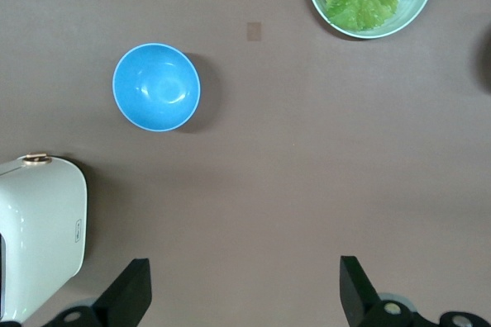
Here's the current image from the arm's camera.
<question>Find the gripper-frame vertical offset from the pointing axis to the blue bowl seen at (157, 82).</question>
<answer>0.129 m up</answer>
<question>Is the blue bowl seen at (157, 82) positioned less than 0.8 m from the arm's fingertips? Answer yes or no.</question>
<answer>yes</answer>
